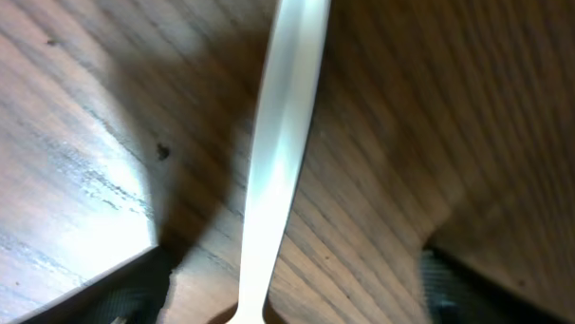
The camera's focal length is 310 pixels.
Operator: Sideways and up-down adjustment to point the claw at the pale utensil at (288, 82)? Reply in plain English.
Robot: The sideways and vertical offset from the gripper's axis to the pale utensil is 0.0 inches left and 2.2 inches up.
